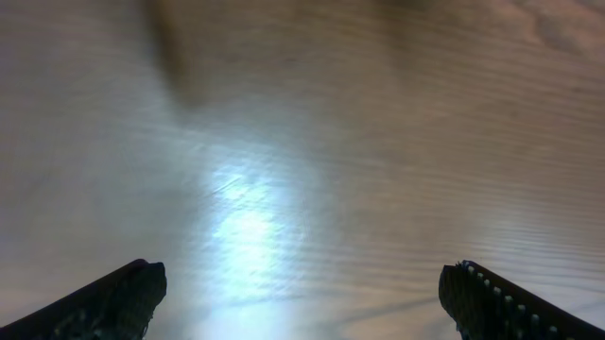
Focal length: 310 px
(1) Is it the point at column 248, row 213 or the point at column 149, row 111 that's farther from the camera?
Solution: It's the point at column 248, row 213.
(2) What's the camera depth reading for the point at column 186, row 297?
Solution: It's roughly 19.4 cm from the lens.
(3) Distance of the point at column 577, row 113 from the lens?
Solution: It's roughly 18.2 cm from the lens.
